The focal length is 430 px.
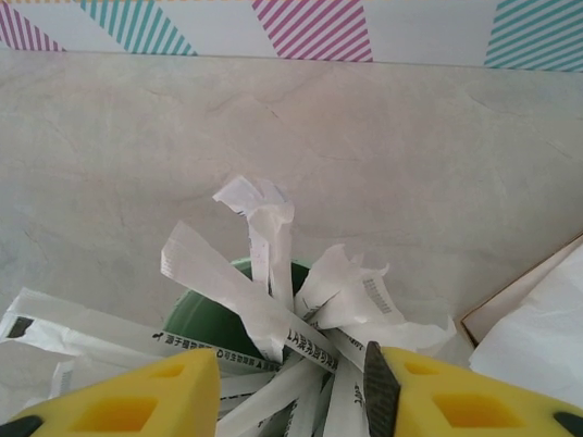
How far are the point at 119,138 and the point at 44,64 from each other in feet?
0.52

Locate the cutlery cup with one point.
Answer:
(205, 322)

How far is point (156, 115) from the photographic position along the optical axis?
41.9 centimetres

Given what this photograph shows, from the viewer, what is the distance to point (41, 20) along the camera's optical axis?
42.1 cm

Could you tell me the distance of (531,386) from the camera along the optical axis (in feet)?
0.81

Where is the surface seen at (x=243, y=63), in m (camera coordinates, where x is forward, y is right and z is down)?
(0.403, -0.046, -0.148)

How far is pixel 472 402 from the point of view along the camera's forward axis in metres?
0.07

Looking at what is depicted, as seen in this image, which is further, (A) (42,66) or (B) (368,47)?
(A) (42,66)

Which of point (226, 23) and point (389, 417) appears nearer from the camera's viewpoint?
point (389, 417)

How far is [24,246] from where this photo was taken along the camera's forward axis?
0.43 meters

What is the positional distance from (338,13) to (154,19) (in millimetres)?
171

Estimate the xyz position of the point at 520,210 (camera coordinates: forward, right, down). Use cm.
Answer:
(30.5, 16.4, -0.6)

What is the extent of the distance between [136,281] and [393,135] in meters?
0.26

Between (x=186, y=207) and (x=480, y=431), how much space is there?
350mm

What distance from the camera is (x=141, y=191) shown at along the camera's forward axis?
403mm

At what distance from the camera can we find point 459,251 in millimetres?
311

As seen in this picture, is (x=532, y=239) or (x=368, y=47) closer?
(x=532, y=239)

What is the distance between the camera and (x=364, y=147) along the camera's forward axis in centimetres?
35.0
